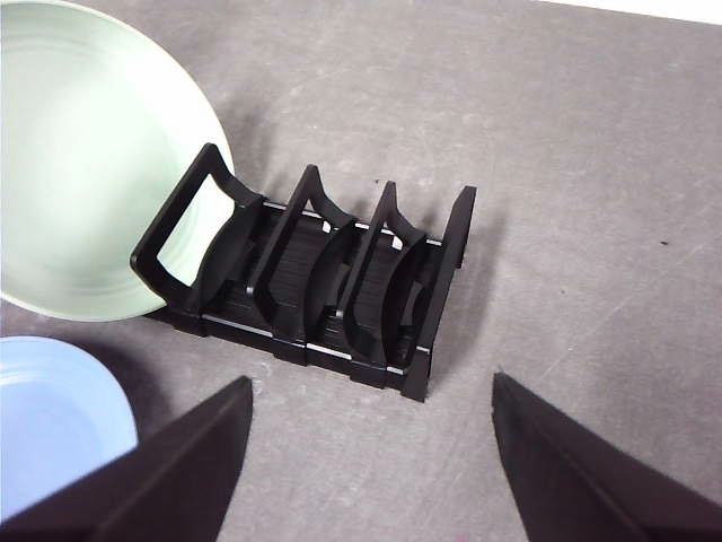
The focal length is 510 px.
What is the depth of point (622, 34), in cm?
51.2
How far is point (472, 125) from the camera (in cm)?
45.5
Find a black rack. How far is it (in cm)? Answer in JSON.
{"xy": [322, 288], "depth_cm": 35.6}
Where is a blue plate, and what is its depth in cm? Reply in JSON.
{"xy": [65, 414], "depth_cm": 33.0}
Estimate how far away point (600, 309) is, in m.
0.354
